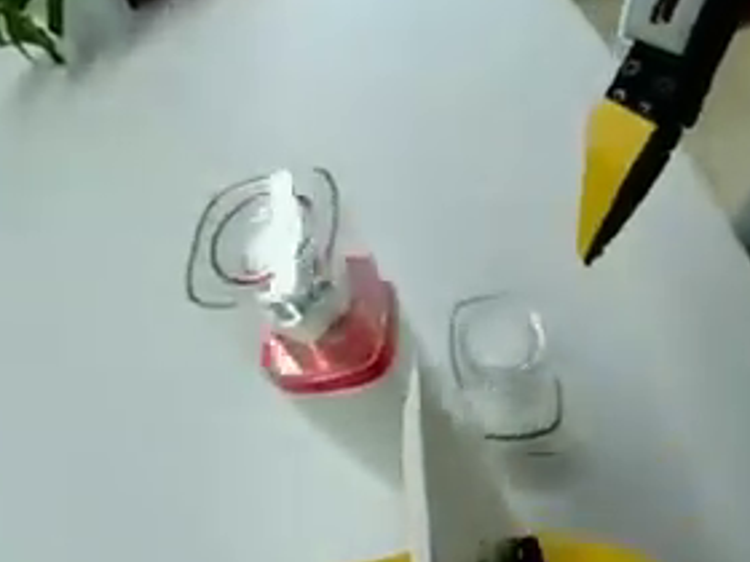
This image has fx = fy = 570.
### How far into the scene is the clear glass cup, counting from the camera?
14.8 centimeters

